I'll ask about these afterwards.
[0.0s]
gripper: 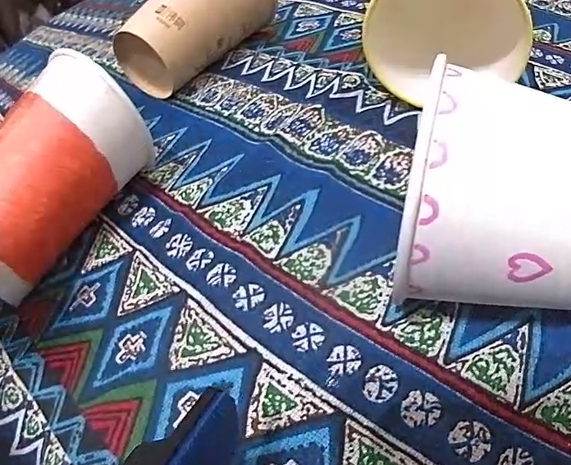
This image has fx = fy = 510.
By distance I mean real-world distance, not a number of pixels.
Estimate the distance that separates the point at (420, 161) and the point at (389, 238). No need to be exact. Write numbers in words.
seventy-five millimetres
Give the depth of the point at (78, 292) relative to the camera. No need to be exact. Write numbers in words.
one hundred ninety-nine millimetres
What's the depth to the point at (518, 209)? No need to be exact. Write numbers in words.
one hundred seven millimetres
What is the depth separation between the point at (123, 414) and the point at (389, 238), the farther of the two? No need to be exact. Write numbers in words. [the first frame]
twenty-five millimetres
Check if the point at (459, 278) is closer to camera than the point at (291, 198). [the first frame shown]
yes
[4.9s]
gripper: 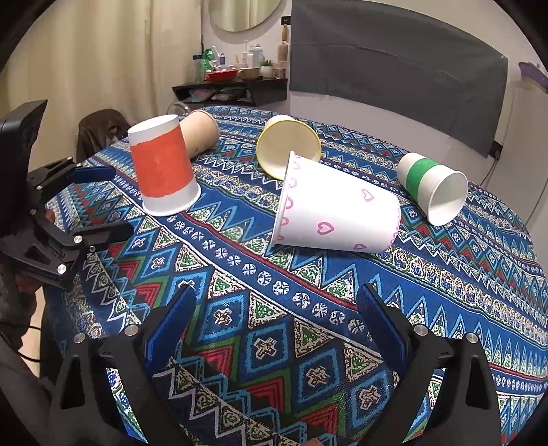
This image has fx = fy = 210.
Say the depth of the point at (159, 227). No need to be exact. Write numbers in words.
one hundred eighty-seven millimetres
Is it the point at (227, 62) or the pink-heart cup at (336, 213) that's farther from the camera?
the point at (227, 62)
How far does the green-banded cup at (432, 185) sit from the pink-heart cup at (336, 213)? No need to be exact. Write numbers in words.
one hundred forty-seven millimetres
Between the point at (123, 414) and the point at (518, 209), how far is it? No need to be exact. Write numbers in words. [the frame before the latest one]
one hundred thirty-six millimetres
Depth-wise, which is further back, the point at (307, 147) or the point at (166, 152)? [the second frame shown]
the point at (307, 147)
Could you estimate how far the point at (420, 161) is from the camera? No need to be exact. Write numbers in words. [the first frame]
one hundred nine millimetres
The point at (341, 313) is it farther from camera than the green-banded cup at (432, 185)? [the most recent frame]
no
